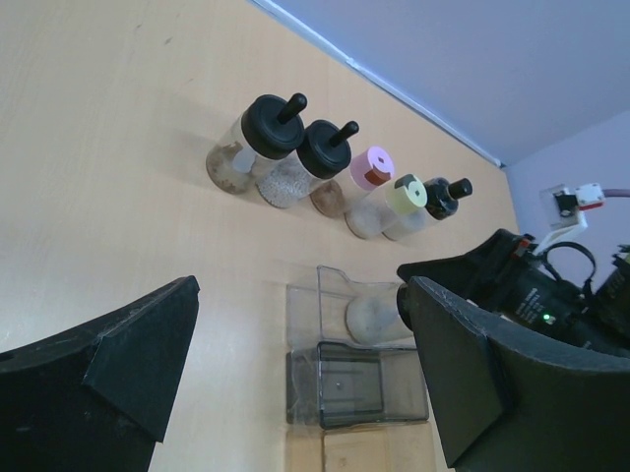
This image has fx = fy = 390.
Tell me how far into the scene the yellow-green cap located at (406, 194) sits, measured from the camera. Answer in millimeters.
Estimated at 486 mm.
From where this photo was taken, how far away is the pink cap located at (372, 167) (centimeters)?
Its depth is about 45.6 cm.
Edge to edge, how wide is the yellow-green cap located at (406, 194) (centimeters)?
About 5.5 cm across.
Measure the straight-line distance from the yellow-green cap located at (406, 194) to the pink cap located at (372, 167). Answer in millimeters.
Somewhere around 62 mm.
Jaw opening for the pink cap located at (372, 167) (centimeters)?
Something like 5.4 cm.
